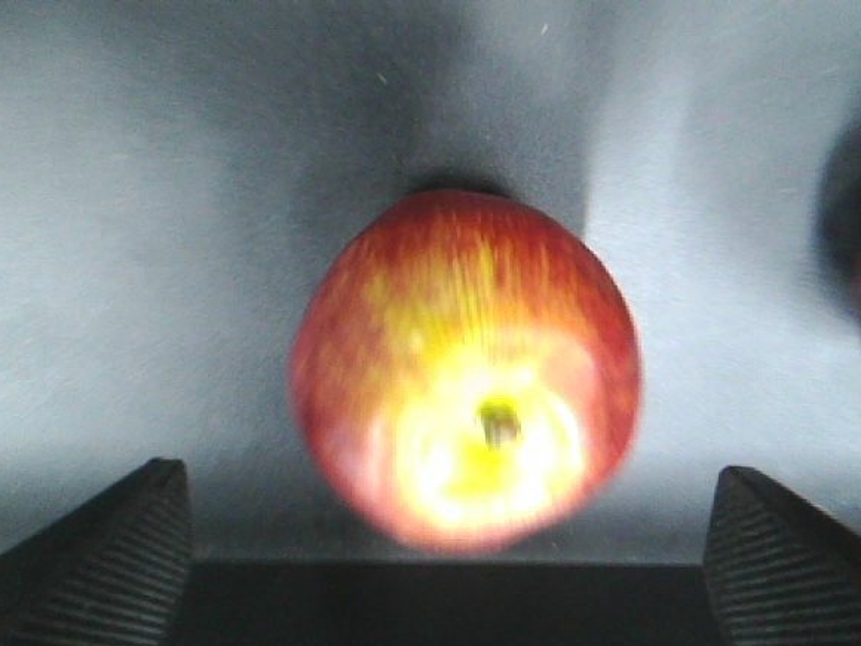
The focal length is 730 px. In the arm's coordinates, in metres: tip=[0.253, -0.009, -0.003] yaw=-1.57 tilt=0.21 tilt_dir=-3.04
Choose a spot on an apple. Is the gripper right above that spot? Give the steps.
Apple: at (465, 373)
Going straight down, the gripper lands at: (463, 455)
Gap right in the image: about 0.000 m
Gap up in the image: about 0.016 m
Image right, in the arm's axes = (cos(yaw), sin(yaw)) = (cos(-1.57), sin(-1.57)) = (0.001, -1.000)
Image up, in the arm's axes = (-sin(yaw), cos(yaw)) = (1.000, 0.001)
Move = gap right * image right + gap up * image up = 0.000 * (0.001, -1.000) + 0.016 * (1.000, 0.001) = (0.016, 0.000) m
Target = tip + move = (0.253, -0.009) + (0.016, 0.000) = (0.269, -0.009) m
Distance to move = sqrt(0.016^2 + 0.000^2) = 0.016 m
Lined up (within 0.02 m)? 0.016 < 0.02, so yes
